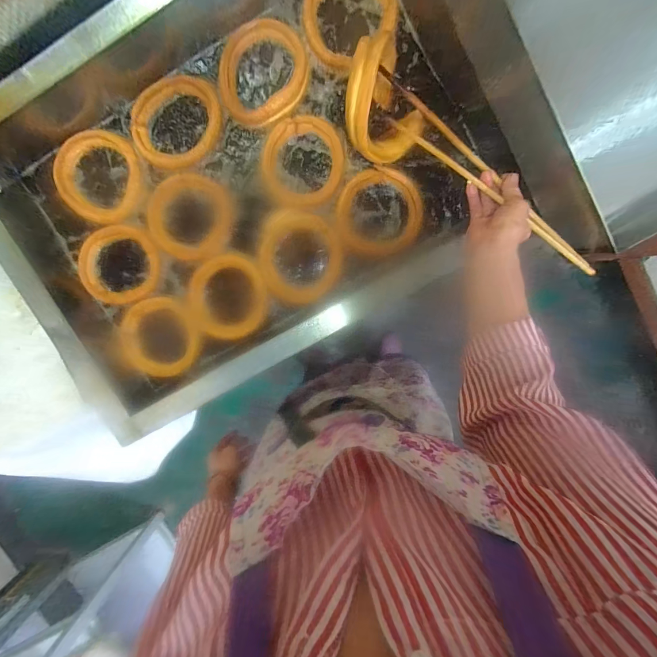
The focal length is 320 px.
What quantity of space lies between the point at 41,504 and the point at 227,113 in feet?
6.486

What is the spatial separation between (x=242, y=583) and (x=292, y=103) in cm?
65.3

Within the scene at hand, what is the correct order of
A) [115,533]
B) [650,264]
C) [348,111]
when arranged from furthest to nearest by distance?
[115,533] → [650,264] → [348,111]

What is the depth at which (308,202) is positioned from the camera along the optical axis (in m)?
0.572

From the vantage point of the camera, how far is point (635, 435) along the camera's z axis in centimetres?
134.6

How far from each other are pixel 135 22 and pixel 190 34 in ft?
0.262

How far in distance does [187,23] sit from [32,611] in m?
2.045

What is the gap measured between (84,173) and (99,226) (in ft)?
0.319

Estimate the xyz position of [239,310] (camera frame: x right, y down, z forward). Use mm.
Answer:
(-167, -35, 605)

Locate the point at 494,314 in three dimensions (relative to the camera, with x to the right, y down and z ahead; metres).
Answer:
(0.190, -0.016, 0.372)

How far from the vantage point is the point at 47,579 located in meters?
1.374

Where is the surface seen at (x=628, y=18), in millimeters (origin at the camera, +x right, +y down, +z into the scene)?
(1083, -1119, 1177)

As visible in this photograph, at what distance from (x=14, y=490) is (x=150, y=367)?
5.152ft

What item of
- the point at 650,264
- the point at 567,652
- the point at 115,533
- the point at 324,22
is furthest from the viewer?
the point at 115,533

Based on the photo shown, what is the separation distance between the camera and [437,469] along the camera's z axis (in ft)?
0.815

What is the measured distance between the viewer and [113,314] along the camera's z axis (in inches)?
24.52

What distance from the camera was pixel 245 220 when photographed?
58.9cm

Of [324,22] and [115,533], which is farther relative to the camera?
[115,533]

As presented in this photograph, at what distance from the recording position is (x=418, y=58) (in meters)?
0.548

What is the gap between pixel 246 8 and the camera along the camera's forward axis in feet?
1.767

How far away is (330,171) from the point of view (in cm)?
57.0

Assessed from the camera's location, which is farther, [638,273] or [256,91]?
[638,273]

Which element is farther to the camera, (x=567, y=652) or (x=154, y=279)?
(x=154, y=279)
